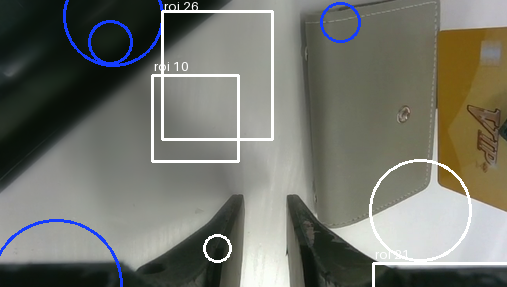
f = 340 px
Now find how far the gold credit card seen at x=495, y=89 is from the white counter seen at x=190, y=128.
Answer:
I get 13 centimeters.
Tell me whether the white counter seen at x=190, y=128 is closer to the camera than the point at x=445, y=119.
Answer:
Yes.
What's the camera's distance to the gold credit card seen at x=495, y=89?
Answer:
It's about 14 centimeters away.
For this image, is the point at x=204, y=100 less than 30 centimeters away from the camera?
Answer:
Yes.
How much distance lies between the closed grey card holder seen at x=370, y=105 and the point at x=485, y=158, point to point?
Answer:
Around 6 centimeters, point to point.
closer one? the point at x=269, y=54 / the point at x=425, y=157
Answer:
The point at x=269, y=54, I think.
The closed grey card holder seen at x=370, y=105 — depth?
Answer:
It's roughly 15 centimeters from the lens.
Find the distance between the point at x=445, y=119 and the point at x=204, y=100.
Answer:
Best guess: 12 centimeters.
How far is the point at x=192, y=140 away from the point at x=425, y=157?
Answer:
About 12 centimeters.
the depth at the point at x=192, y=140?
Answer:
The point at x=192, y=140 sits about 14 centimeters away.
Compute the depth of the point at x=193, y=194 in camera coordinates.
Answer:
Its depth is about 14 centimeters.
